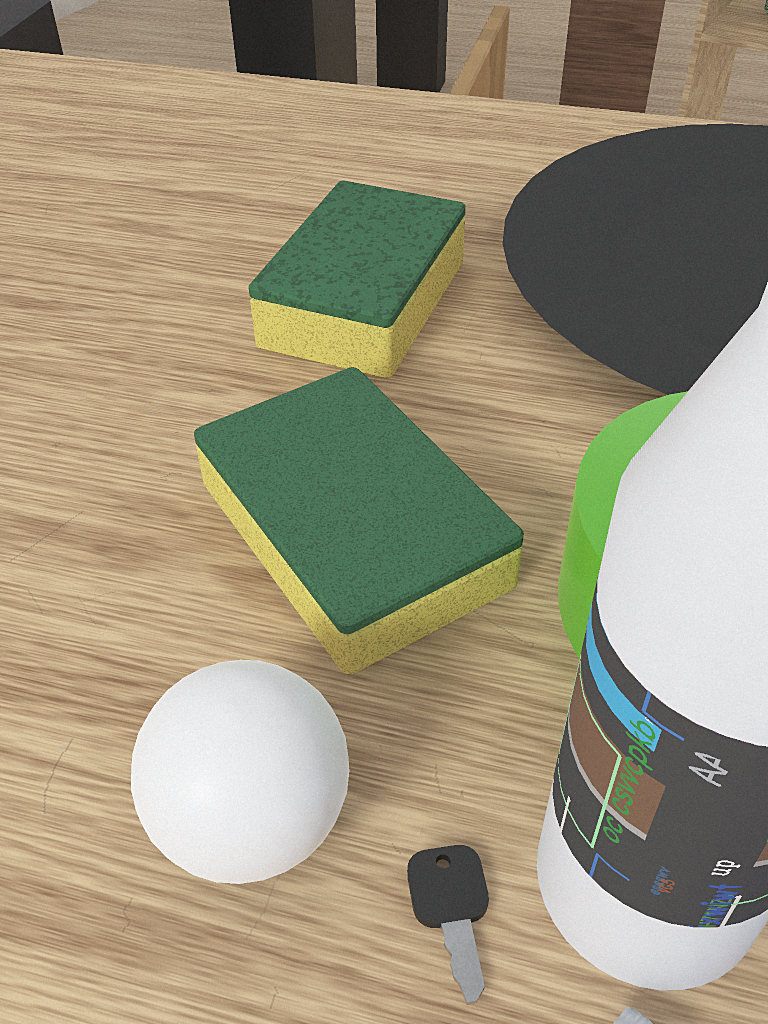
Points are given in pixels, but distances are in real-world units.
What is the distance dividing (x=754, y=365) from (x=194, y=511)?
25.8 centimetres

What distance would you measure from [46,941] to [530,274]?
0.329 metres

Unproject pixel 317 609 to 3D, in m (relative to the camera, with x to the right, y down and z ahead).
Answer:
(-0.021, 0.031, 0.310)

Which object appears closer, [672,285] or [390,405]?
[390,405]

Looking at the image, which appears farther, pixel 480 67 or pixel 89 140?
pixel 480 67

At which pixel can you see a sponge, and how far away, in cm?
(359, 277), 41.7 cm

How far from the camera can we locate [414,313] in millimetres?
426

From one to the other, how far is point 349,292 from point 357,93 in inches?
10.79

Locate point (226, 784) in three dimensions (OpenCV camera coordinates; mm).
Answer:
(-37, 64, 233)

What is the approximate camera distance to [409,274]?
16.47 inches

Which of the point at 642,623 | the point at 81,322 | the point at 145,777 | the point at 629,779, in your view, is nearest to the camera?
the point at 642,623

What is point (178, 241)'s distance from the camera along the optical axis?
50.1 centimetres

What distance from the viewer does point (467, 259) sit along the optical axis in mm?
486

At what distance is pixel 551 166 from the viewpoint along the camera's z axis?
518 millimetres

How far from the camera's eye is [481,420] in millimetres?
402

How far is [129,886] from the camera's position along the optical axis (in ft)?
0.881

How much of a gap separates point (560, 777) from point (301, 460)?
0.512 ft

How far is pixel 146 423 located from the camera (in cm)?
40.3
